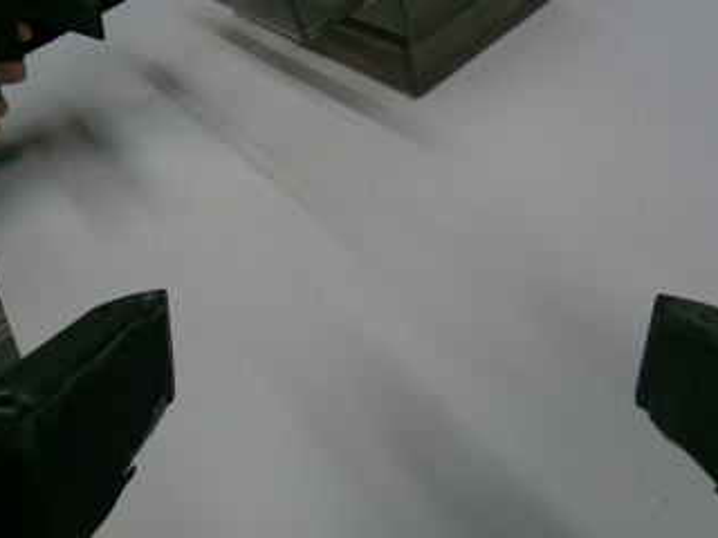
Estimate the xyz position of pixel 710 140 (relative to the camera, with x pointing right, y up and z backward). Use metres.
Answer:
(0.164, 0.060, -0.227)

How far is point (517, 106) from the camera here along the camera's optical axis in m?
0.271

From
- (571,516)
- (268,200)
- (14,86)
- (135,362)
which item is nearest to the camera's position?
(135,362)

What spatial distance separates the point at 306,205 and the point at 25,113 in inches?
12.34

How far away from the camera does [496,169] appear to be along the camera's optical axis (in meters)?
0.248

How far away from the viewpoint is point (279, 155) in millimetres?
298

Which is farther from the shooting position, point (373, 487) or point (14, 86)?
point (14, 86)

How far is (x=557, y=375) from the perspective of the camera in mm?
182

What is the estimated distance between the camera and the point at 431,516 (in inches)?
6.50

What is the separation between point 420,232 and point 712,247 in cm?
11.9

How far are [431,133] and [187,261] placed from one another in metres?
0.153

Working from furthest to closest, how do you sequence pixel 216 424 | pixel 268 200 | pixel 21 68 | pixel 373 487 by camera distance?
pixel 21 68 → pixel 268 200 → pixel 216 424 → pixel 373 487

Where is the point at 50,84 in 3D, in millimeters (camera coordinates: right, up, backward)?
(-281, 169, -438)

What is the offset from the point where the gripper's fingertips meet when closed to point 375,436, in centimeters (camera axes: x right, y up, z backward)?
(-0.1, -5.7, -7.3)

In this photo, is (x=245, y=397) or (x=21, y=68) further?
(x=21, y=68)

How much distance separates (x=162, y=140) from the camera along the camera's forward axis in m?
0.340

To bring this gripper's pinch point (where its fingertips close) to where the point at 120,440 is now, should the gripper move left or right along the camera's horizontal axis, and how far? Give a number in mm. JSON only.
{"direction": "left", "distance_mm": 42}

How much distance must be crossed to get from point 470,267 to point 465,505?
0.320 feet

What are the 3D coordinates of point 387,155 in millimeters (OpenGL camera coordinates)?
(16, 64, -274)

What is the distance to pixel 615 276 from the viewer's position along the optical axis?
7.82 inches

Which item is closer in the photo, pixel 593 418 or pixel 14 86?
pixel 593 418

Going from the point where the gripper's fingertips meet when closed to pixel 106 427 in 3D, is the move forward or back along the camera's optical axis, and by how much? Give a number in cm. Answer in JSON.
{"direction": "back", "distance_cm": 4.6}

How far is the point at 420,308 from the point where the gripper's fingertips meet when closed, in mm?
103

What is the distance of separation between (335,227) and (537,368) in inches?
4.72

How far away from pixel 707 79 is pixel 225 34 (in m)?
0.347

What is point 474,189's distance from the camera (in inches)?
9.60

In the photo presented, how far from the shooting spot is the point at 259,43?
1.266 ft
